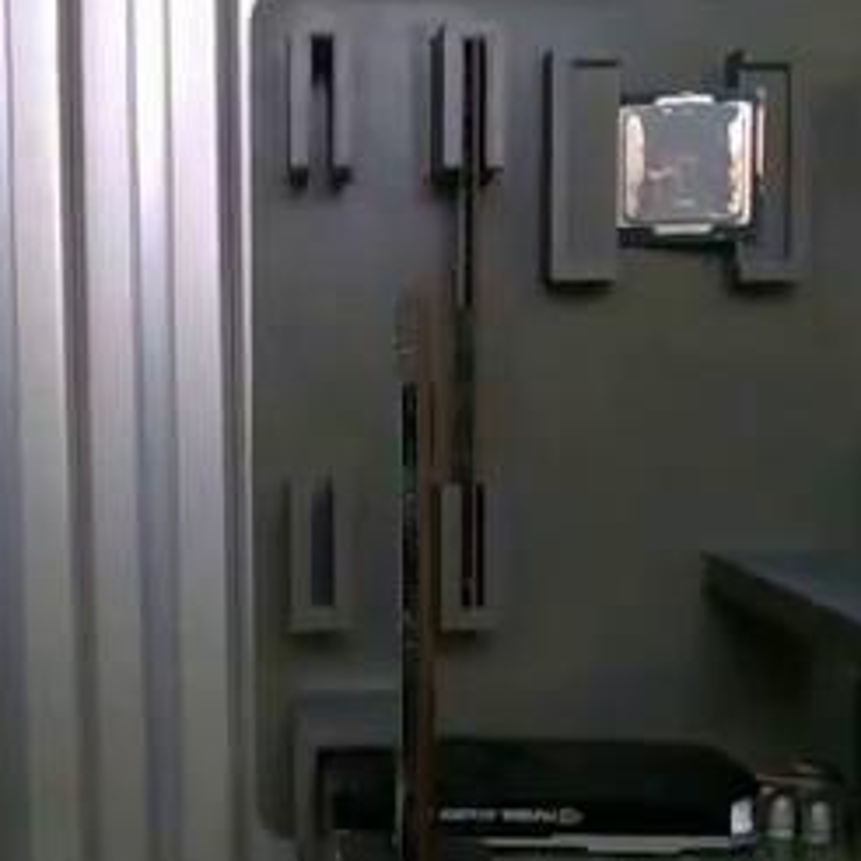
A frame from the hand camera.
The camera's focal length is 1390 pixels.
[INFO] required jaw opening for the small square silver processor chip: 34 mm
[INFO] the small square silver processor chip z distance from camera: 337 mm
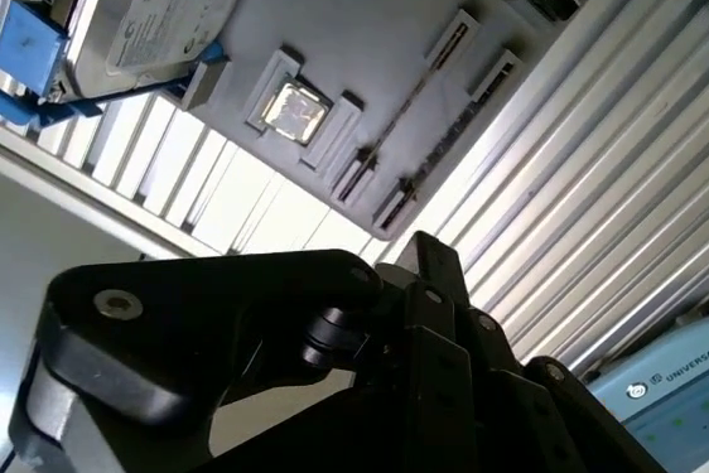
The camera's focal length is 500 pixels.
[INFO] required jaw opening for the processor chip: 33 mm
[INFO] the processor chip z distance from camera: 330 mm
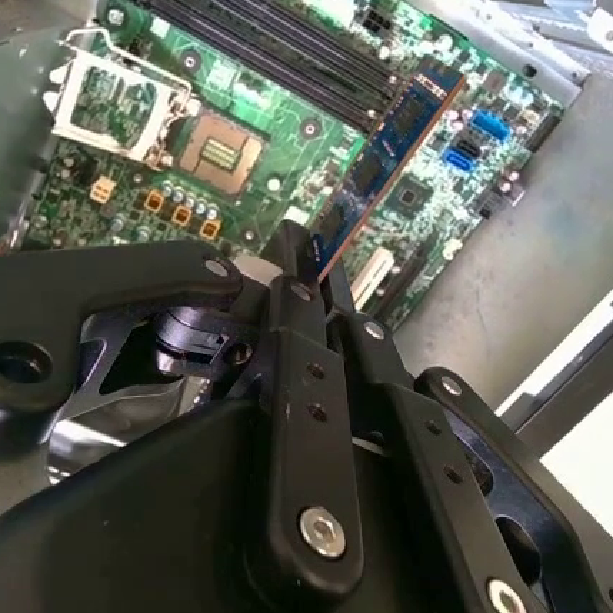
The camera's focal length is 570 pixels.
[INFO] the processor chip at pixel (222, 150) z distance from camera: 329 mm
